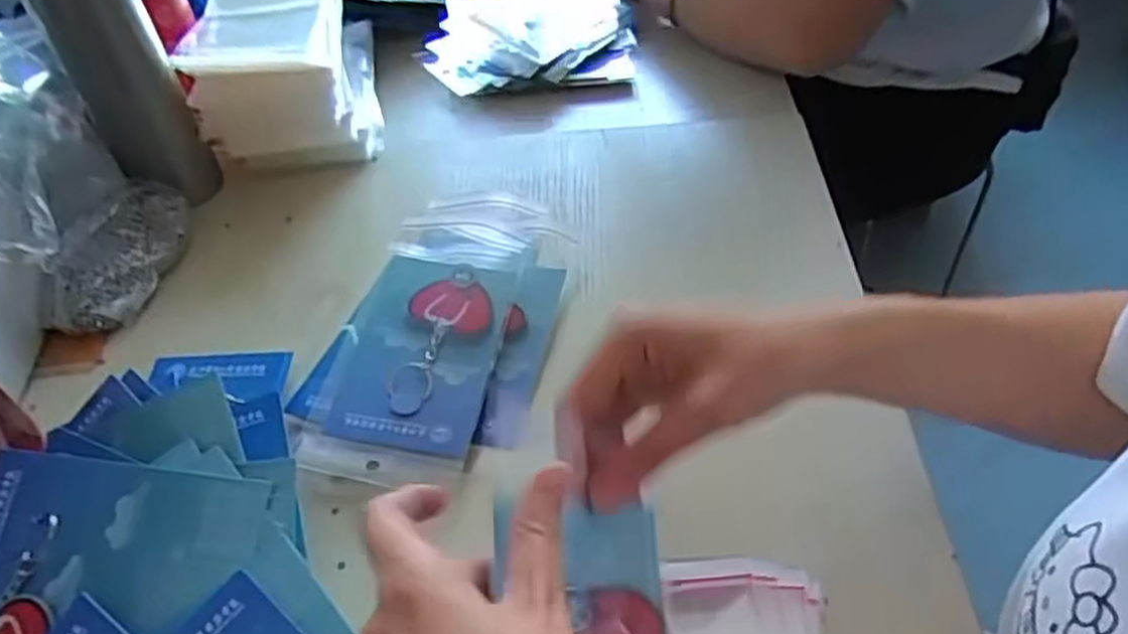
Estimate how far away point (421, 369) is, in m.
0.47
